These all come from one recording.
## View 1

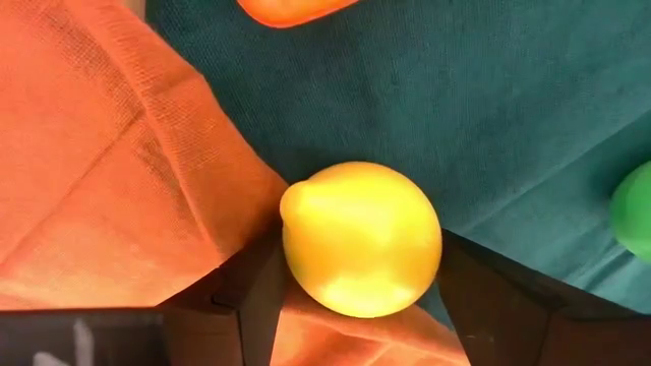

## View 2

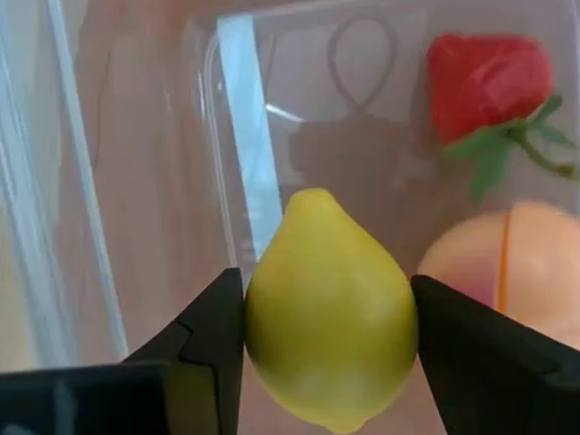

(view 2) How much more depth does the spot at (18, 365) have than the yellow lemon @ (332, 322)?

I'd say 78 millimetres.

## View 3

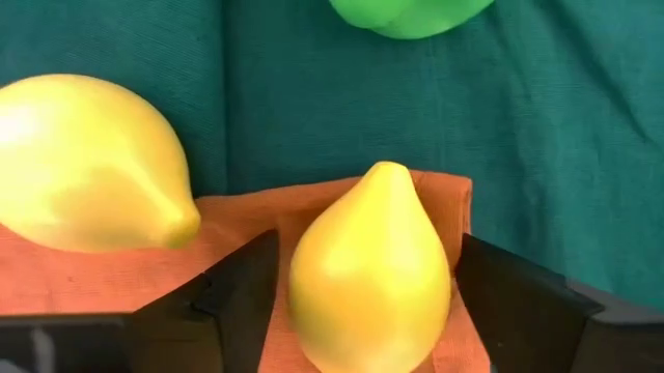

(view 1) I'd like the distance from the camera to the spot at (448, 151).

About 106 millimetres from the camera.

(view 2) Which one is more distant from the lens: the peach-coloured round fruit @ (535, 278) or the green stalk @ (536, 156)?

The green stalk, I'd say.

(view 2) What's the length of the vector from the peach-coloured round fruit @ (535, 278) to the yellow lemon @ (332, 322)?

Estimated: 55 millimetres.

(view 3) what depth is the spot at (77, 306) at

Roughly 108 millimetres from the viewpoint.

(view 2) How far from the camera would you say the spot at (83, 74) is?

The camera is 145 millimetres from the spot at (83, 74).

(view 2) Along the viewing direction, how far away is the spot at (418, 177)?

I'd say 137 millimetres.

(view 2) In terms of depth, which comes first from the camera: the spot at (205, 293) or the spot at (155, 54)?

The spot at (205, 293), I think.

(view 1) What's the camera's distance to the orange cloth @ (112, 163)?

Depth: 87 millimetres.

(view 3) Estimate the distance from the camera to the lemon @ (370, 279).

The lemon @ (370, 279) sits about 76 millimetres away.

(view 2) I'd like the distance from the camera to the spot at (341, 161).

Its depth is about 138 millimetres.

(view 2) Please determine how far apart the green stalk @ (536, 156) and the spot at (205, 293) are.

Close to 112 millimetres.

